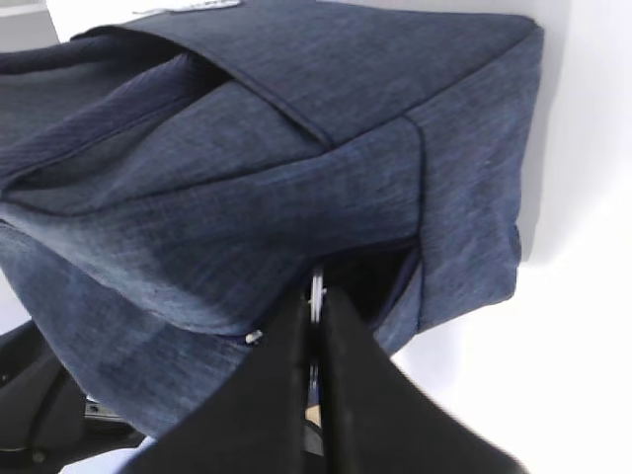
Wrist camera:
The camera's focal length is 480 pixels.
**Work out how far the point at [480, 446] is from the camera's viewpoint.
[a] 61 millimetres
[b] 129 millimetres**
[a]

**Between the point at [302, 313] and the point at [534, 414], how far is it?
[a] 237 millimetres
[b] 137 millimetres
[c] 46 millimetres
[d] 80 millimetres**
[a]

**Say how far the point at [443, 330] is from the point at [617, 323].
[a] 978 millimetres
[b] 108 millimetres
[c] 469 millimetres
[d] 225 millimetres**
[b]

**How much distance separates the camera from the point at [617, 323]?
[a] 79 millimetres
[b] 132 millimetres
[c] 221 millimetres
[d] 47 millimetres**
[c]

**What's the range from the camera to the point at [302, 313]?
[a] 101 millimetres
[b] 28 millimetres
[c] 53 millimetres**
[a]

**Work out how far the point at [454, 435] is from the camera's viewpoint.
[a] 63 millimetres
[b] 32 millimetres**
[a]

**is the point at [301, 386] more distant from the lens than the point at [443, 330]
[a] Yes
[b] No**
[b]

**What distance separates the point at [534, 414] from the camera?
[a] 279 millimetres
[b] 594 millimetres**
[a]

